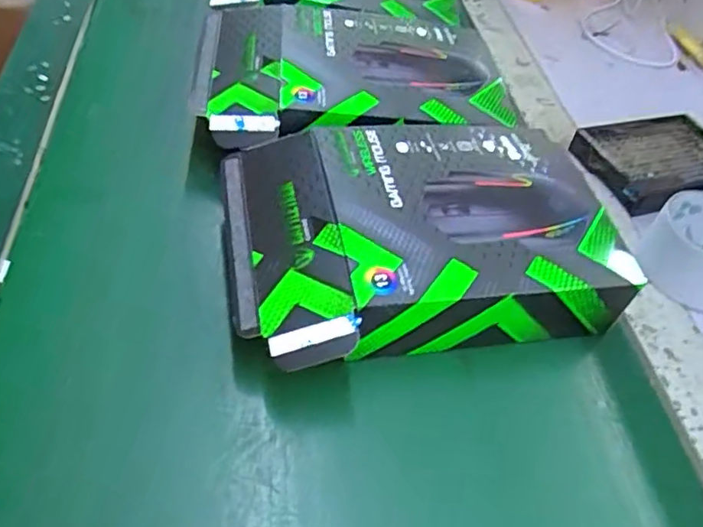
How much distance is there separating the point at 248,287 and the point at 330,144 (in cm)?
12.0

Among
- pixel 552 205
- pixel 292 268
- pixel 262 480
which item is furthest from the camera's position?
pixel 552 205

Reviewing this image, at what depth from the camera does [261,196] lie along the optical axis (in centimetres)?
38.4

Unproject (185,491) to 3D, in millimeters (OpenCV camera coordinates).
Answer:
(-83, 114, 298)

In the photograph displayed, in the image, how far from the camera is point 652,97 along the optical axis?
0.67 metres

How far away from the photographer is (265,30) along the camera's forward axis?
50.8 cm

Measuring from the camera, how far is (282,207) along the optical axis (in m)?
0.37

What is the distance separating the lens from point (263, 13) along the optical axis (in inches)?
20.49

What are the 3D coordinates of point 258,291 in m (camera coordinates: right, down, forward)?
(-0.053, 0.016, 0.339)

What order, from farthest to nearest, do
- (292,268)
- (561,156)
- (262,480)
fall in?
(561,156) → (292,268) → (262,480)

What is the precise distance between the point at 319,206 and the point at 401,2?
0.968 feet

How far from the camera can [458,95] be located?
0.46 meters

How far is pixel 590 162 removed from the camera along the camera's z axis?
507mm

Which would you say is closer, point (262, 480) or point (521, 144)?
point (262, 480)

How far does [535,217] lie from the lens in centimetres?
37.3

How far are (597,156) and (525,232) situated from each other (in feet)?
0.62

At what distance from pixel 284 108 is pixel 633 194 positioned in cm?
28.3

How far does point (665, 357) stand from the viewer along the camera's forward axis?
38.6 cm

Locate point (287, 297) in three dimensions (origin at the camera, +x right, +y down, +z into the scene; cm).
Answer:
(-3.6, 1.9, 32.9)

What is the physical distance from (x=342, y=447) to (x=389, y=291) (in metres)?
0.10

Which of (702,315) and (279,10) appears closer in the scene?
(702,315)

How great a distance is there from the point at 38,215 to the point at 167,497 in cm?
23.1
